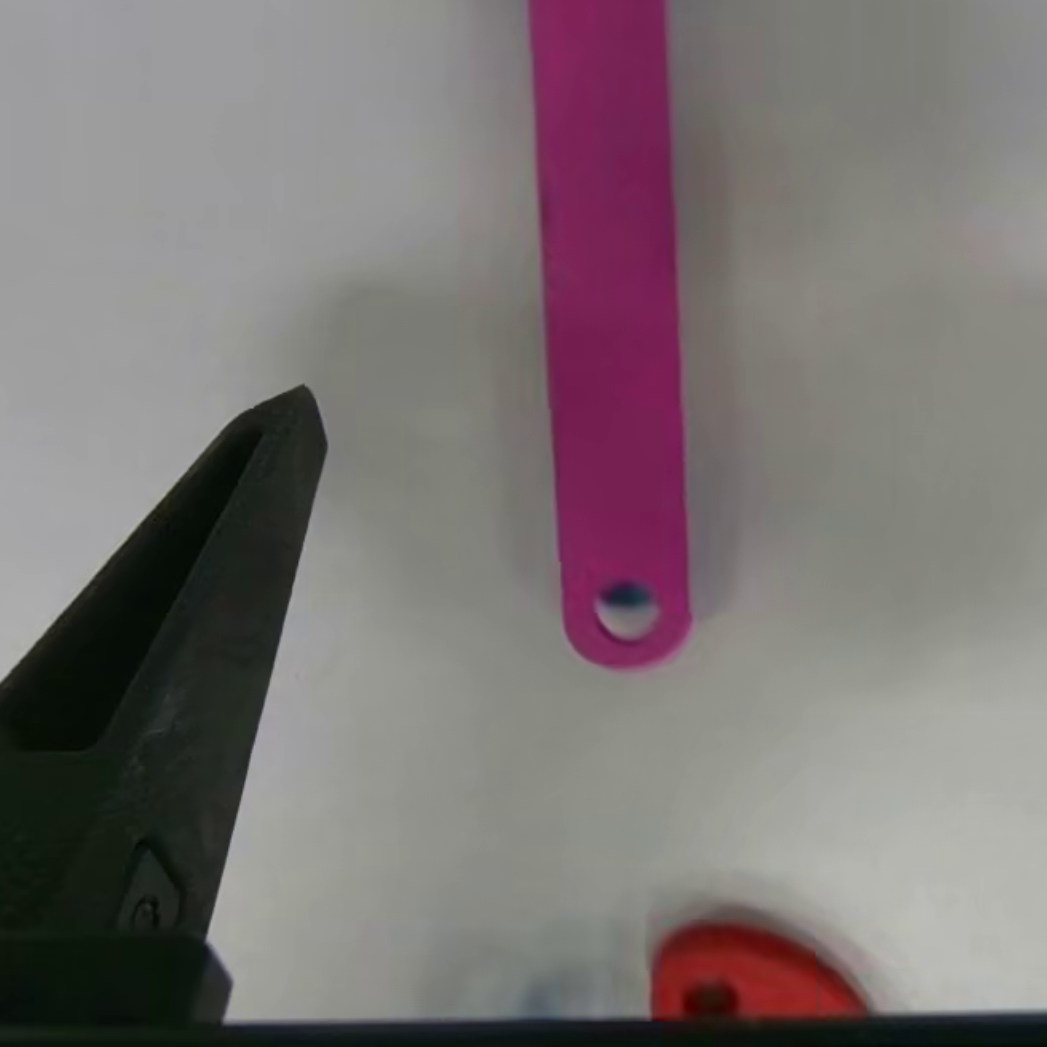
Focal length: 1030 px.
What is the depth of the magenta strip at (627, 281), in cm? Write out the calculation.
Physical size ≈ 2.0 cm
Edges: (543, 285), (678, 279)
Apparent size = √((678 - 543)² + (285 - 279)²) = 135 px
Distance from the camera = focal length · physical size / apparent size = 1030 · 2.0 / 135 = 15.3 cm
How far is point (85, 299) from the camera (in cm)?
16.7
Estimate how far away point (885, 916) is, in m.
0.17
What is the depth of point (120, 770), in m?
0.07
